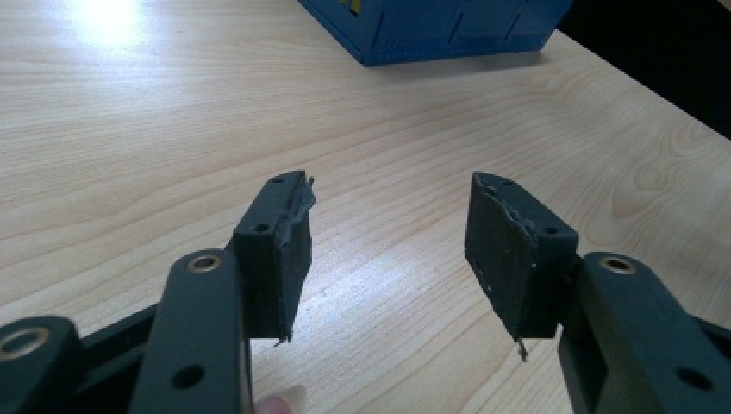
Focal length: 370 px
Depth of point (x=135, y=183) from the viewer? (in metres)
It's about 0.156 metres away.
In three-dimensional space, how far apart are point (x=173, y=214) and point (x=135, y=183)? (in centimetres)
Straight line: 2.3 centimetres.
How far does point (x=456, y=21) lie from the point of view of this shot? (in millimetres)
Close to 295 millimetres.
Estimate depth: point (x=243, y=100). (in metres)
Roughly 0.211 metres from the viewpoint.
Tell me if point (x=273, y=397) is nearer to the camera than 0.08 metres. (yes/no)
No
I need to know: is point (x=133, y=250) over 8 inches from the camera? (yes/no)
No
